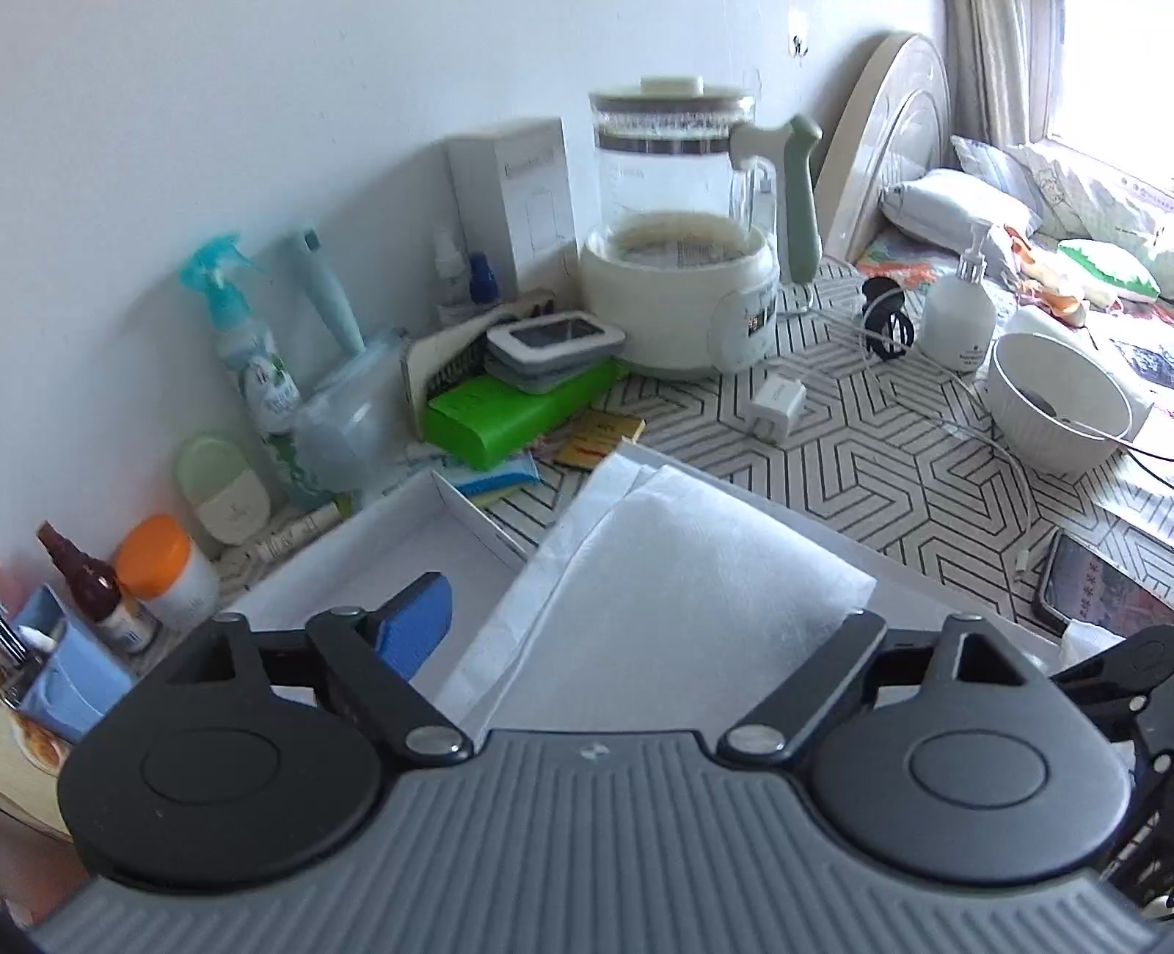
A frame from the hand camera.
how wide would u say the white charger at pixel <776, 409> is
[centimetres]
Close to 3.7 cm.
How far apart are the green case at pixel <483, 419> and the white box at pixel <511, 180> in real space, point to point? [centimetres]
approx 18.1 cm
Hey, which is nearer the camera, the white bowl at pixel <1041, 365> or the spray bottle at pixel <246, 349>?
The spray bottle, I think.
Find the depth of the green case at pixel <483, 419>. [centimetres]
About 35.0 cm from the camera.
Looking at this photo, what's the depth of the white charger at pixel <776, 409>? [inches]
14.8 in or so.
